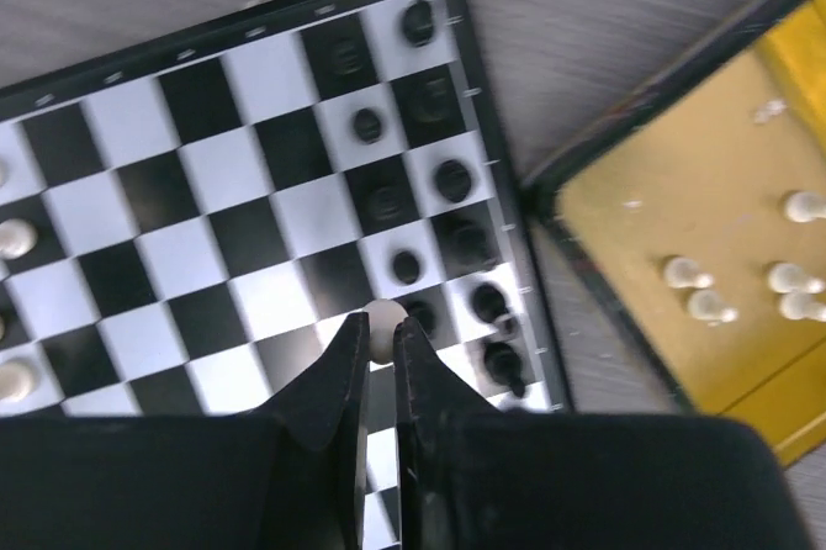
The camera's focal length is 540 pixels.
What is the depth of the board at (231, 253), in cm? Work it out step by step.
Actual span ~ 24.4 cm
Edges: (1, 317), (512, 177)
Span in pixels = sqrt((512 - 1)**2 + (317 - 177)**2) = 530 px
Distance from the camera = focal length * actual span / span in pixels = 540 * 24.4 / 530 = 24.9 cm
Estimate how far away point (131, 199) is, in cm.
23.8
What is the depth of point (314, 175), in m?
0.240
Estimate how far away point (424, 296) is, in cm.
25.2
